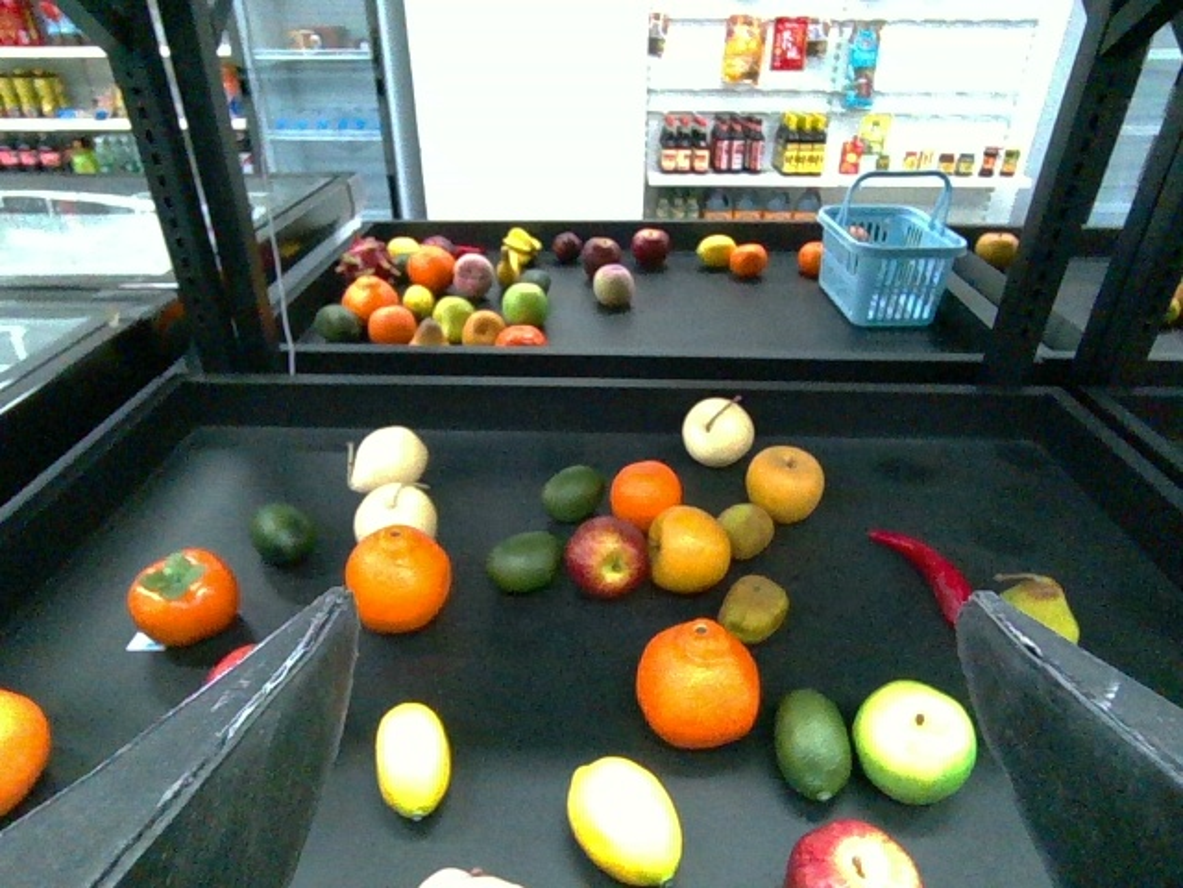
Reading the image from its left edge, does the lemon @ (627, 818) come later than the green apple @ (915, 742)?
No

If this photo were rotated 180 degrees, would the smaller yellow oval fruit @ (411, 759) end up to the right or left of the green apple @ (915, 742)?
Right

Turn this picture through a full turn: is the dark green oval fruit @ (812, 742) then on the left or right of it?
Right

Which sideways nudge to the lemon @ (627, 818) is the risky one with the red chili @ (925, 565) nearby, right or left from the camera's view?
Right

Should a gripper that must stay clear of the smaller yellow oval fruit @ (411, 759) avoid moving right from the dark green oval fruit @ (812, 742), as seen by the camera?
No

